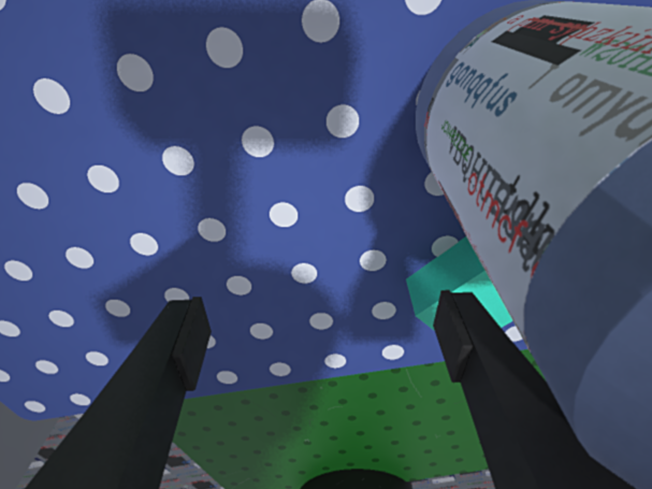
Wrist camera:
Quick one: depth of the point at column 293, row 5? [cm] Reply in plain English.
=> I'd say 11 centimetres.
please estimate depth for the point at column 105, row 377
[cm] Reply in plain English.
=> The camera is 21 centimetres from the point at column 105, row 377.
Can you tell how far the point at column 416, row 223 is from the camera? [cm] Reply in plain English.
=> Around 15 centimetres.
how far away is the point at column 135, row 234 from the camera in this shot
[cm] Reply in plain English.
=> Looks like 16 centimetres.
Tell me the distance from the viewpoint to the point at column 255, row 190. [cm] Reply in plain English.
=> Somewhere near 15 centimetres.
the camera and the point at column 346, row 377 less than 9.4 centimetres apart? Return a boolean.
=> false
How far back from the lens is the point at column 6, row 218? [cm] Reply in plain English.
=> Somewhere near 15 centimetres.
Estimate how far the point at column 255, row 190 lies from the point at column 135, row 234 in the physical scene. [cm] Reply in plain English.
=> Approximately 6 centimetres.
